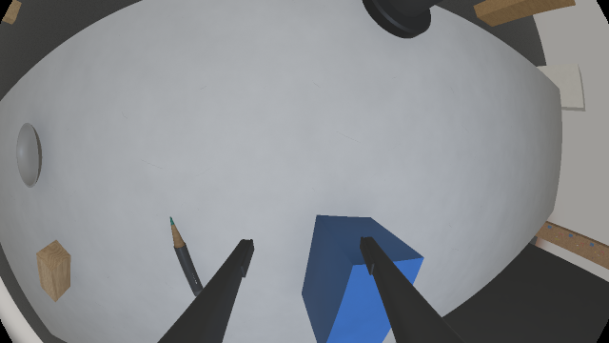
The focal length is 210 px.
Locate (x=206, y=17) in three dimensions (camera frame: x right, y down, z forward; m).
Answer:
(-0.094, -0.146, 0.148)

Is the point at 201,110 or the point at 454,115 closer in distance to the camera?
the point at 201,110

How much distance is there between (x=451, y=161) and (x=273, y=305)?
28.8 centimetres

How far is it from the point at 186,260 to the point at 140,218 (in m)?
0.066

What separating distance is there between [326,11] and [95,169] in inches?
11.53

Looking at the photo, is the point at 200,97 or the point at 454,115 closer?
the point at 200,97

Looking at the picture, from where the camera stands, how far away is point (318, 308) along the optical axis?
15.9 cm

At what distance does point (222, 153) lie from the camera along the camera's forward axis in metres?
0.175

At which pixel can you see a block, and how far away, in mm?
[347, 280], 120 mm

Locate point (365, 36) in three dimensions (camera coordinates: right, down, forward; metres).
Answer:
(0.064, -0.140, 0.182)

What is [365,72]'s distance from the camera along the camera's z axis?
18.9cm

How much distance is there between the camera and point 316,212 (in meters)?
0.202

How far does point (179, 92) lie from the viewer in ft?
0.515

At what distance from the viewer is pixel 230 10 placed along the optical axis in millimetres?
151

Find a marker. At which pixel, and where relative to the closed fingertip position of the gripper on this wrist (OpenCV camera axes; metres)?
(186, 261), offset (-0.117, 0.042, 0.043)

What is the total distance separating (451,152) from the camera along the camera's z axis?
22.9cm

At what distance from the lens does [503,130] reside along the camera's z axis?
0.256 metres

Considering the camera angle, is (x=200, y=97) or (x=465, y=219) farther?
(x=465, y=219)

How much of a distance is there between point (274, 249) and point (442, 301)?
35.6cm
